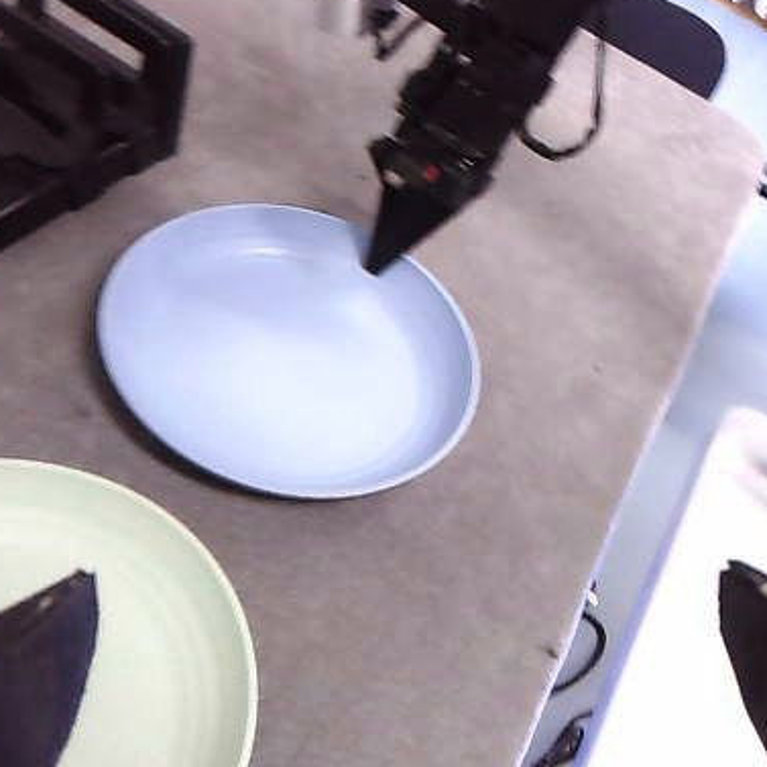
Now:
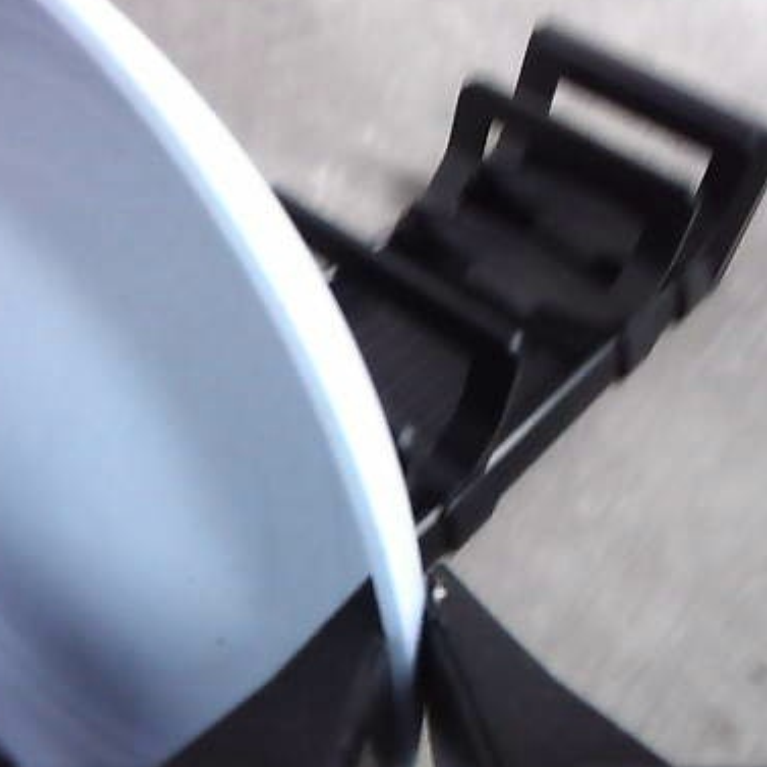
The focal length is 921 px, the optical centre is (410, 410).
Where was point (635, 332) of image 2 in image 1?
[83, 172]
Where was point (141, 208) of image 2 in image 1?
out of view
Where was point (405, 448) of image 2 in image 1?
out of view
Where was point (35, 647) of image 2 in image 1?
out of view
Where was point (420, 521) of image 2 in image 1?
out of view
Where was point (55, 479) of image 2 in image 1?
out of view
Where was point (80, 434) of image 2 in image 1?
out of view
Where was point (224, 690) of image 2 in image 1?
out of view
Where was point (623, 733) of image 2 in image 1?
on the gripper
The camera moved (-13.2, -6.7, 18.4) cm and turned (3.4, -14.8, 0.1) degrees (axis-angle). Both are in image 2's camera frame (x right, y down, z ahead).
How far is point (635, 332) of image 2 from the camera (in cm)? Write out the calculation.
In image 1: (83, 172)
Lens distortion: small
With the camera's turn undone = (83, 172) rotated by (-3.4, 14.8, -0.1) degrees = (336, 241)
Shift in x = 336 - 635 = -299 px
Pixels from centre = 336 - 410 = -74 px
Depth = (focal length × move right - pixels from centre × move ahead) / shift = (921 × (-13.2) - (-74) × 18.4) / (-299) = (-12157.2 - (-1361.6)) / (-299) = -10795.6 / (-299) = 36.1 cm
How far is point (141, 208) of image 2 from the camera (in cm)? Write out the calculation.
In image 1: out of view, so can't triangulate
Estimated depth ≈ 13.1 cm
